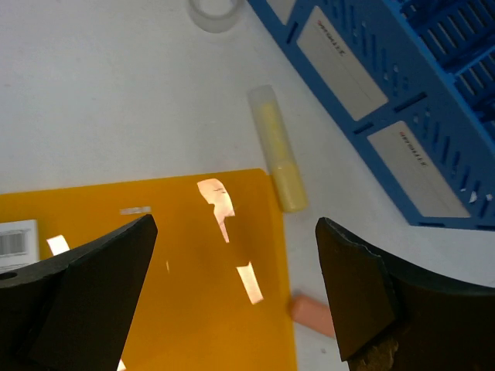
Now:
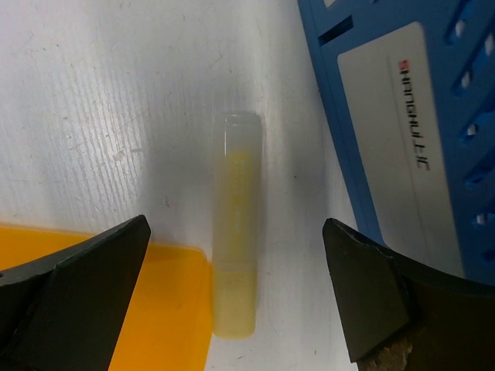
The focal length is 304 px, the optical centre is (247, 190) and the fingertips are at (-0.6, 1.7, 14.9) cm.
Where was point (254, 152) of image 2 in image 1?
[273, 100]
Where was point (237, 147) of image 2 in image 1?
[263, 100]
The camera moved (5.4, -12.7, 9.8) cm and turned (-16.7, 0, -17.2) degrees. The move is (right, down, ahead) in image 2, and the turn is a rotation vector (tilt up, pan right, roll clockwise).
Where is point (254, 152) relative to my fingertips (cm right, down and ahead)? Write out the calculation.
Same point in image 1: (273, 100)
Lens distortion: small
Corrected for the turn = (273, 100) rotated by (16.7, 0, 17.2) degrees = (320, 7)
Shift in y = 7 − 152 = -145 px
Pixels from centre = 7 − 190 = -183 px
Depth = (focal length × move down − pixels from centre × move ahead) / shift = (304 × (-12.7) − (-183) × 9.8) / (-145) = (-3860.8 − (-1793.4)) / (-145) = -2067.4 / (-145) = 14.3 cm
Right of the camera = (x − centre x) × depth / focal length = (254 − 247) × 14.3 / 304 = 0.3 cm
Down from the camera = (y − centre y) × depth / focal length = (152 − 190) × 14.3 / 304 = -1.8 cm
From the fingertips = (right, down, depth) − fingertips = (0.3, -1.8, 14.3) − (-0.6, 1.7, 14.9) = (0.9, -3.5, -0.6) cm
Between the fingers? no
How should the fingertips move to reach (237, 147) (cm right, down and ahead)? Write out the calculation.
Same point in image 1: (263, 100)
Lens distortion: small
Corrected for the turn = (263, 100) rotated by (16.7, 0, 17.2) degrees = (309, 3)
Shift in y = 3 − 147 = -144 px
Pixels from centre = 3 − 190 = -187 px
Depth = (focal length × move down − pixels from centre × move ahead) / shift = (304 × (-12.7) − (-187) × 9.8) / (-144) = (-3860.8 − (-1832.6)) / (-144) = -2028.2 / (-144) = 14.1 cm
Right of the camera = (x − centre x) × depth / focal length = (237 − 247) × 14.1 / 304 = -0.5 cm
Down from the camera = (y − centre y) × depth / focal length = (147 − 190) × 14.1 / 304 = -2.0 cm
From the fingertips = (right, down, depth) − fingertips = (-0.5, -2.0, 14.1) − (-0.6, 1.7, 14.9) = (0.1, -3.7, -0.8) cm
Between the fingers? no
